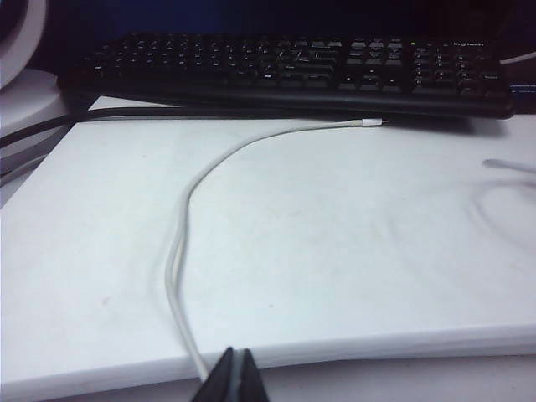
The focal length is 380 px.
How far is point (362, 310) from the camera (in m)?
0.19
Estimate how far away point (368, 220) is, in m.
0.24
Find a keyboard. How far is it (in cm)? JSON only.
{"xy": [440, 77], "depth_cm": 34.2}
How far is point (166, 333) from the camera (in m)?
0.18
